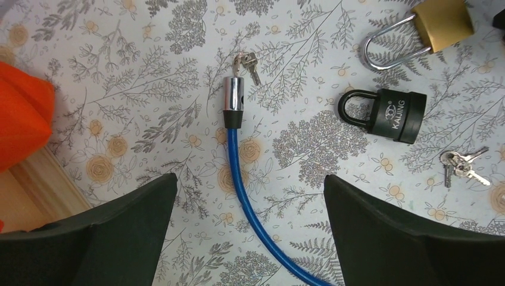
Is it wrong to say that the black padlock at <396, 113> sits left of the key at <249, 61> from the camera's point of view?
Options: no | yes
yes
For a vector drawn from the black padlock at <396, 113> to the key at <249, 61> in image coordinates, does its horizontal component point left or right?
Options: left | right
left
